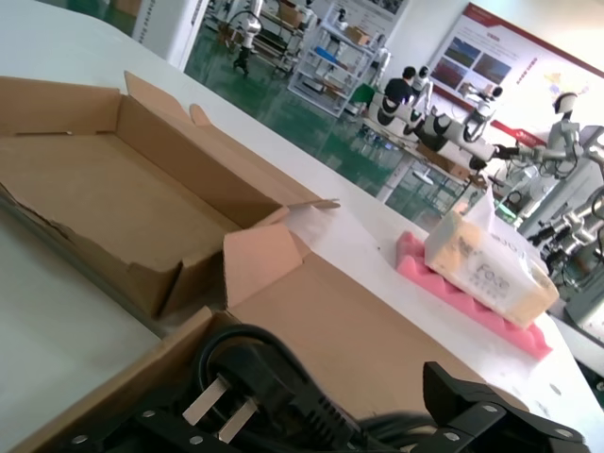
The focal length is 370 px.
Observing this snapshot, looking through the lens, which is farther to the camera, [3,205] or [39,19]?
[39,19]

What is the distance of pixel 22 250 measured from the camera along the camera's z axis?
0.252 meters

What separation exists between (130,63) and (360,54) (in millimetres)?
5724

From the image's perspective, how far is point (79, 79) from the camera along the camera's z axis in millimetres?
535

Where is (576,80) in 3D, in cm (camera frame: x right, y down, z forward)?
(408.0, -221.2, 547.4)

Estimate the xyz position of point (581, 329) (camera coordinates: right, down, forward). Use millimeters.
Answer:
(1551, 567, 2039)

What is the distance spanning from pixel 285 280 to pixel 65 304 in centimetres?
16.4

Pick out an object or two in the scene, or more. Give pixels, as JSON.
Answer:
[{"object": "cord box", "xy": [377, 331]}]

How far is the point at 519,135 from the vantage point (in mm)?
5915

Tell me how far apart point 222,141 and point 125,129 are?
184 mm

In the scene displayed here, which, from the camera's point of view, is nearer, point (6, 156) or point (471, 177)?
point (6, 156)

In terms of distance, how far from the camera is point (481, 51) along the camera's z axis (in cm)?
578.4

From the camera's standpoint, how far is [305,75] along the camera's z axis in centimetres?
598.8

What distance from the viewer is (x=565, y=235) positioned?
2.101 meters

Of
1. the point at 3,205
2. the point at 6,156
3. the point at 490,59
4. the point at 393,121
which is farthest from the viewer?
the point at 490,59

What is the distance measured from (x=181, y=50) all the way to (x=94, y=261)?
2292 mm

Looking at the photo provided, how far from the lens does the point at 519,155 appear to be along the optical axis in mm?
2975

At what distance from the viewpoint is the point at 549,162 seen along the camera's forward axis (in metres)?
2.848
